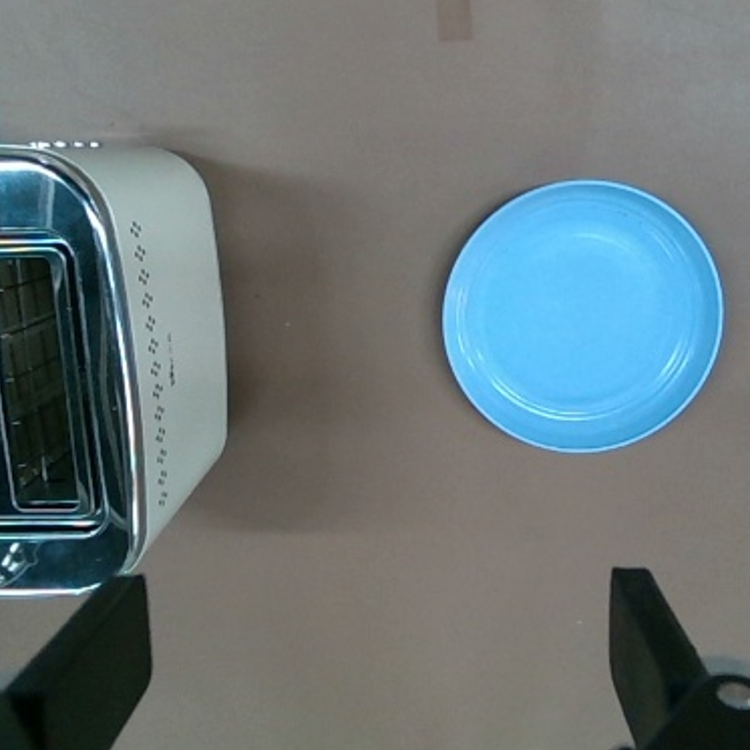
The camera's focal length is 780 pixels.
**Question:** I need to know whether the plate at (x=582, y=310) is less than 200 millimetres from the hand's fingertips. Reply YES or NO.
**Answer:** NO

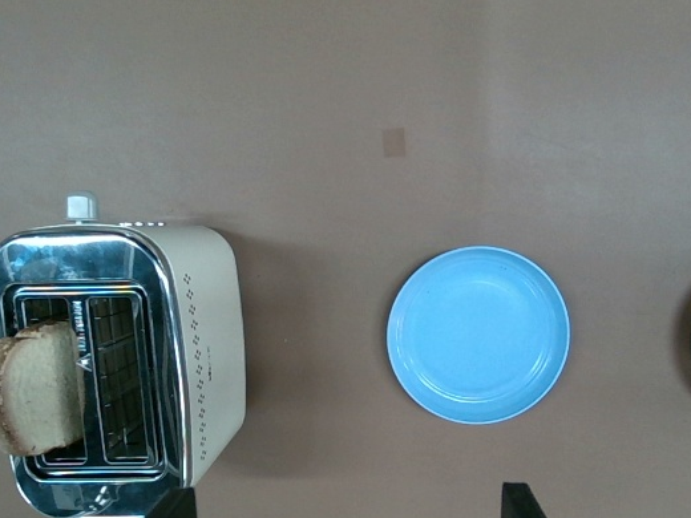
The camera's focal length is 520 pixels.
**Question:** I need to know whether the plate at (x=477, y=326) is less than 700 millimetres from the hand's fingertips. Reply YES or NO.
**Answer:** YES

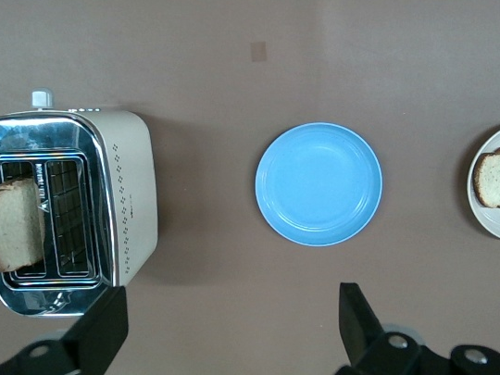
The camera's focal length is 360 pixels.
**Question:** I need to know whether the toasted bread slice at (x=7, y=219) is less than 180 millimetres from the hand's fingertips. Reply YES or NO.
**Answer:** NO

